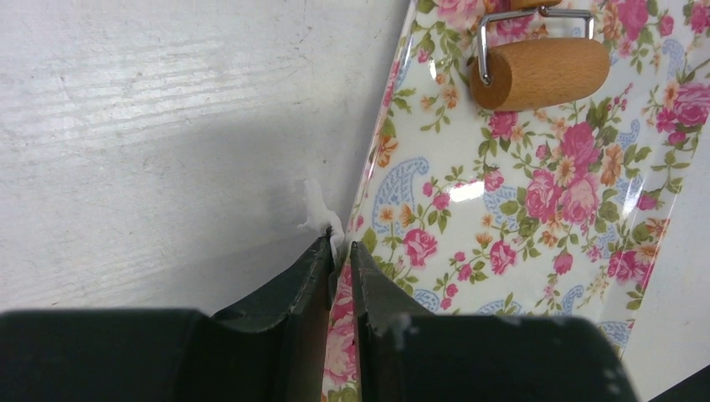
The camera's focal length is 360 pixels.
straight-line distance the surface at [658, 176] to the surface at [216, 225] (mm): 268
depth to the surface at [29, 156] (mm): 120
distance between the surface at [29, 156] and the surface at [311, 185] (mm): 98
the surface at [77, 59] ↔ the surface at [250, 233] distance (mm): 84
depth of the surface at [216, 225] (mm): 145
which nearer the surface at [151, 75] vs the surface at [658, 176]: surface at [151, 75]
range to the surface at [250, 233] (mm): 151
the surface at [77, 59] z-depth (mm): 120
